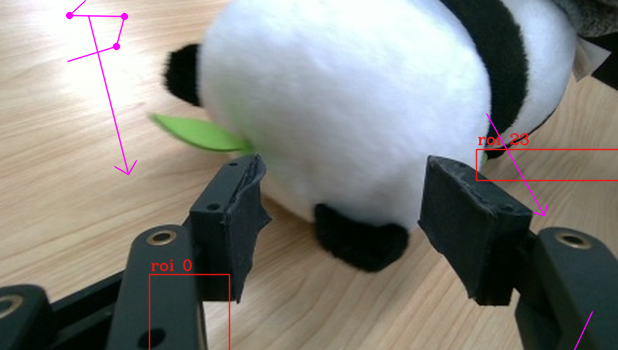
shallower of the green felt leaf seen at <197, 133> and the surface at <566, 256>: the surface at <566, 256>
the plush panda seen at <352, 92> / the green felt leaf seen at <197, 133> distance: 0.068 metres
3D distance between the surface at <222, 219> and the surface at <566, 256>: 0.070 metres
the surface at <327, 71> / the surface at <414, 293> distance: 0.124 metres
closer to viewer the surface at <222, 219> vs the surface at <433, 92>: the surface at <222, 219>
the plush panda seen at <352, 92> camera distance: 0.122 metres
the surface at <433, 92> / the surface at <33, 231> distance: 0.187 metres
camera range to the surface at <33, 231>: 0.147 metres
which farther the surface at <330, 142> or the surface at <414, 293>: the surface at <414, 293>
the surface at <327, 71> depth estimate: 0.122 metres
